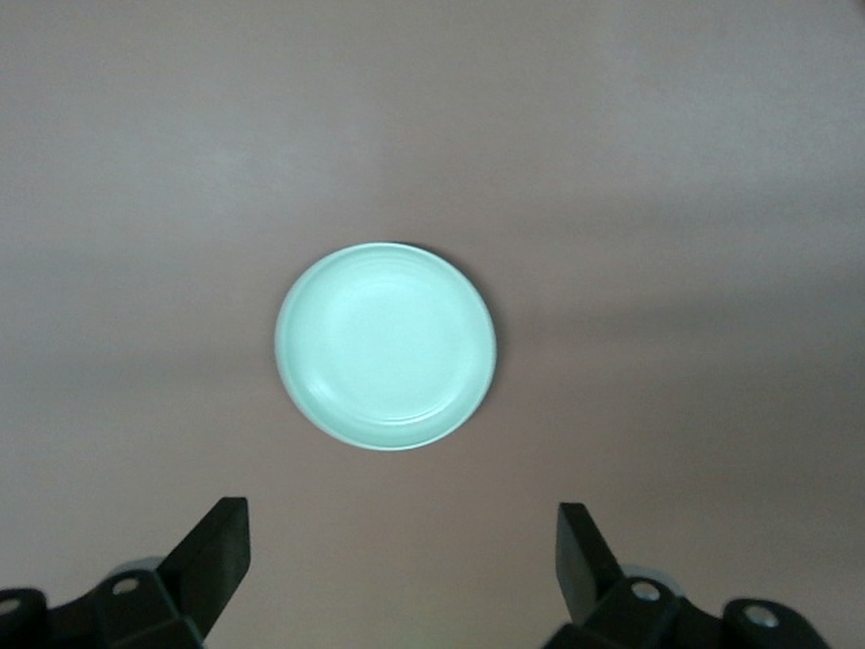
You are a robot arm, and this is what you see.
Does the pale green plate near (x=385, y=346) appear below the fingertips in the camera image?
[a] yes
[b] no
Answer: [b] no
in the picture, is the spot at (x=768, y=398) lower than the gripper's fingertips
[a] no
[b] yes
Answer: [a] no
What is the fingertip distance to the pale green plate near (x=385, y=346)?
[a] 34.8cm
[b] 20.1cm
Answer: [a] 34.8cm
